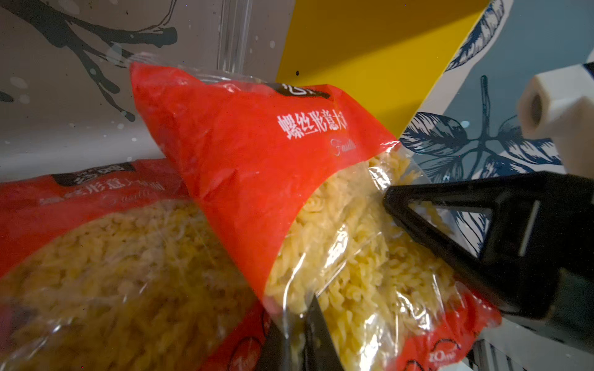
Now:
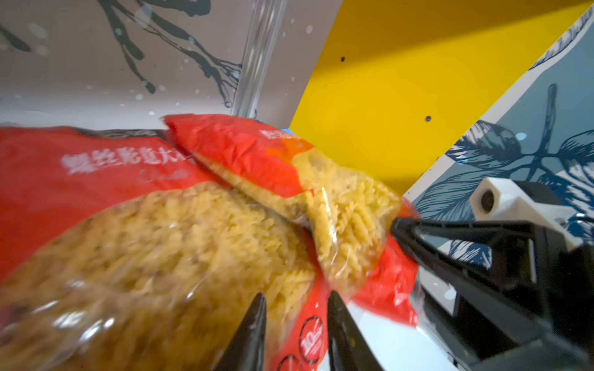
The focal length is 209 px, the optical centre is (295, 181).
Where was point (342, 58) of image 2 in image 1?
[297, 73]
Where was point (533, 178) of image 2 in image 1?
[481, 160]
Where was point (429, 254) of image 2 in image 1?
moved
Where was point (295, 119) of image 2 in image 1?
hidden
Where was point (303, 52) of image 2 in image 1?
[270, 65]
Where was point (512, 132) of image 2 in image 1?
[457, 121]
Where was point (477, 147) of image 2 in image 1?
[431, 137]
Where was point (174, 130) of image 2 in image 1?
[139, 163]
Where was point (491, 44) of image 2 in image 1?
[411, 53]
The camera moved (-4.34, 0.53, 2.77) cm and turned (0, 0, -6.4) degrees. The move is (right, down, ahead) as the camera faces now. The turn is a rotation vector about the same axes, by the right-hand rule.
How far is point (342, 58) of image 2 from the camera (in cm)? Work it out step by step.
Same point in image 1: (297, 73)
Lens distortion: small, but non-square pixels can throw off triangulation
Depth ≈ 27.4 cm
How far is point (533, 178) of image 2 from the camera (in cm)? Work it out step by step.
Same point in image 1: (481, 160)
Lens distortion: small
Without the rotation = (481, 160) rotated by (0, 0, 6.4) degrees = (482, 181)
Disparity in x = 482 - 533 = -51 px
Pixels from centre = 482 - 295 = 187 px
Depth = (focal length · move right - pixels from centre · move ahead) / disparity = (209 · (-4.34) - 187 · 2.77) / (-51) = (-907.06 - 517.99) / (-51) = -1425.05 / (-51) = 27.9 cm
